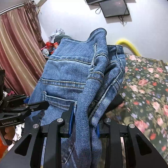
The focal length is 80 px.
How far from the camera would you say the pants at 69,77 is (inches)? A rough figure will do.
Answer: 5
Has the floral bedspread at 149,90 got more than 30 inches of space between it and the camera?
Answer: No
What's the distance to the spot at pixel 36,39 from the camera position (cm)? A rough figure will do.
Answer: 144
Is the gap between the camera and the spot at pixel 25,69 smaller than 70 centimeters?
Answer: No
